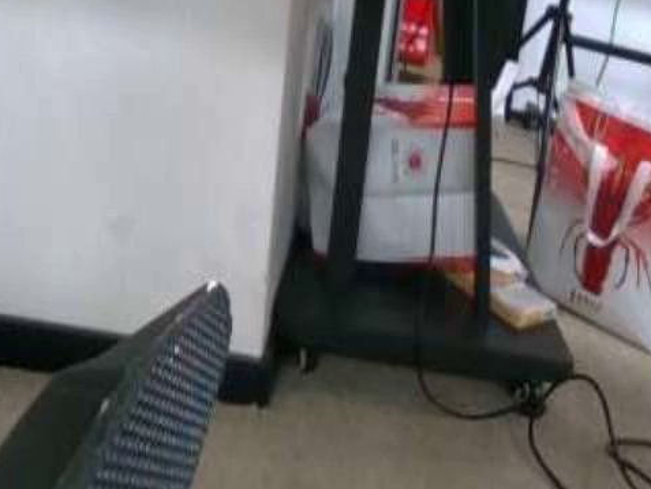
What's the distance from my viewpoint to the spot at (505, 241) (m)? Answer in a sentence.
The camera is separated from the spot at (505, 241) by 1.272 meters.
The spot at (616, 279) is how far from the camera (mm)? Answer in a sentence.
From the lens, the spot at (616, 279) is about 1168 millimeters away.
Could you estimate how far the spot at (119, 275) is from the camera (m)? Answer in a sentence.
Along the camera's viewing axis, the spot at (119, 275) is 0.835 meters out.
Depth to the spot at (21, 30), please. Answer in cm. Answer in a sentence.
Measured from the camera, the spot at (21, 30) is 76.9 centimeters away.
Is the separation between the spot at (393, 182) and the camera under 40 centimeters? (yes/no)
no
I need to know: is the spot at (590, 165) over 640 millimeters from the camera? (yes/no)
yes
